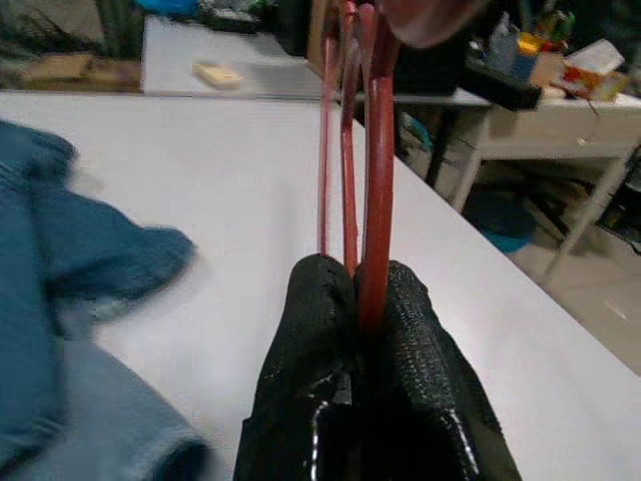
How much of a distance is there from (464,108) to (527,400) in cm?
72.1

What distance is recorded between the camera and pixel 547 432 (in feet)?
0.77

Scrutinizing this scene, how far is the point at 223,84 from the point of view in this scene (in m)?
0.70

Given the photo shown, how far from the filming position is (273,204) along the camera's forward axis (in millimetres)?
401

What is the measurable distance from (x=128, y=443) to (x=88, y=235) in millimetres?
138

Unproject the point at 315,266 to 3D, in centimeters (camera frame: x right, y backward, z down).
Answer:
(-0.1, -7.9, 0.6)

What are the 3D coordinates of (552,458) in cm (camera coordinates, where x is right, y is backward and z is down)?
(12.7, -22.2, 12.1)

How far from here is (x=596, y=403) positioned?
25.8cm

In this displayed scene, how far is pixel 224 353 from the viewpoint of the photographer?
25.1 cm

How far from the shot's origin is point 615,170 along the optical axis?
1051 millimetres

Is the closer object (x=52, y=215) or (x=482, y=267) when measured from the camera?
(x=52, y=215)

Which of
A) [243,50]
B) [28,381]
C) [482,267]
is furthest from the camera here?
[243,50]

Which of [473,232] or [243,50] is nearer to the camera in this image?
[473,232]

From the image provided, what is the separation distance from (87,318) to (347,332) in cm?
23.3

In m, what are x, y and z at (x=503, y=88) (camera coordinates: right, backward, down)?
(0.376, -0.828, -0.305)

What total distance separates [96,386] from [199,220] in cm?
18.1

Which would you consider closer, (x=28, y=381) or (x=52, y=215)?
(x=28, y=381)

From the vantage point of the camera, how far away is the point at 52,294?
229mm

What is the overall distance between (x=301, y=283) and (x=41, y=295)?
7.77 inches

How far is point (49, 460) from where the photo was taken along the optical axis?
17.8 cm

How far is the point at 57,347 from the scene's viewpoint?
0.669 ft

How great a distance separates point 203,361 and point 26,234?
12.4 cm

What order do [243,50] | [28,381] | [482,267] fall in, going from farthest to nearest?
[243,50], [482,267], [28,381]
